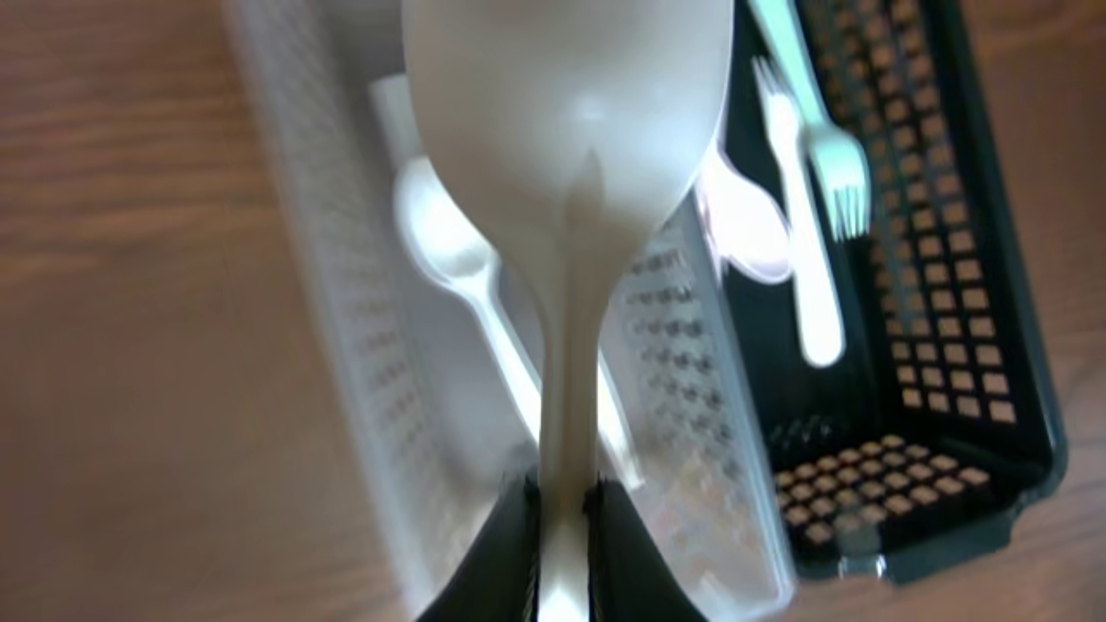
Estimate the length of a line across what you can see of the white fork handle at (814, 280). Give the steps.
Actual span ≈ 10.6 cm
Edges: (799, 154), (825, 366)
Span in the image = √((825 − 799)² + (366 − 154)²) = 214 px
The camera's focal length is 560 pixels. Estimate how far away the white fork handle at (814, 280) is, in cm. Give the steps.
Depth = focal length × actual span ÷ span in the image = 560 × 10.6 ÷ 214 = 27.7 cm
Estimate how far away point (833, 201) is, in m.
0.268
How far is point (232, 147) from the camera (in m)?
0.252
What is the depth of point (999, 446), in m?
0.232
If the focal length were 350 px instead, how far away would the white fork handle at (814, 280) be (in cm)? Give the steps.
Depth = focal length × actual span ÷ span in the image = 350 × 10.6 ÷ 214 = 17.3 cm
